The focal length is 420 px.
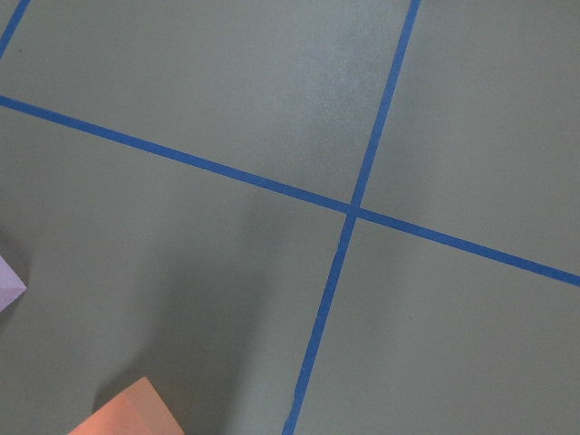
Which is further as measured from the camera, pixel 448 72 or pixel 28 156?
pixel 448 72

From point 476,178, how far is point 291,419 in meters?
0.30

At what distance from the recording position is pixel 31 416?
0.37 m

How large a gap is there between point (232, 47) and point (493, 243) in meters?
0.34

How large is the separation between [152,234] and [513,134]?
38.2 cm

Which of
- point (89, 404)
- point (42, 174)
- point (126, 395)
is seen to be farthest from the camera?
point (42, 174)

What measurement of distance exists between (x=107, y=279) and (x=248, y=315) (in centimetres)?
13.9

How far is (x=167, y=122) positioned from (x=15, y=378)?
0.28m

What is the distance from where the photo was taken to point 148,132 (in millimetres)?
424

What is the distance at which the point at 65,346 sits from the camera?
15.14 inches

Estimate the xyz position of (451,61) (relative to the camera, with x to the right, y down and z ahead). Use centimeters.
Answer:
(17.4, -16.6, 44.9)

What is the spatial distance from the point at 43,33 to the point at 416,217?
1.417ft

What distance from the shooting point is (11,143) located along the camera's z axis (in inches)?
16.41

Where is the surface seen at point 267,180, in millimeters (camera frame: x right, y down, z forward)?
(-22, -35, 419)

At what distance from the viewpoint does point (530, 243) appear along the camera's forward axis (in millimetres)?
417

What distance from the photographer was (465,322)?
15.79 inches

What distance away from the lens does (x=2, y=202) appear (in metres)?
0.41

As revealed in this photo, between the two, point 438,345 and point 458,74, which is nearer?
point 438,345

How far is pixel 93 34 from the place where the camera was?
0.44 metres

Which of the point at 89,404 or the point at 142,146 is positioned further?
the point at 142,146

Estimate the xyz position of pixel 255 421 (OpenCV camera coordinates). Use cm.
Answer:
(-3.2, 18.7, 37.9)

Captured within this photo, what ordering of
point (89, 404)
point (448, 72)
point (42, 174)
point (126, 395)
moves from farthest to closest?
point (448, 72), point (42, 174), point (89, 404), point (126, 395)

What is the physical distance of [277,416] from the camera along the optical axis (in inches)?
14.97
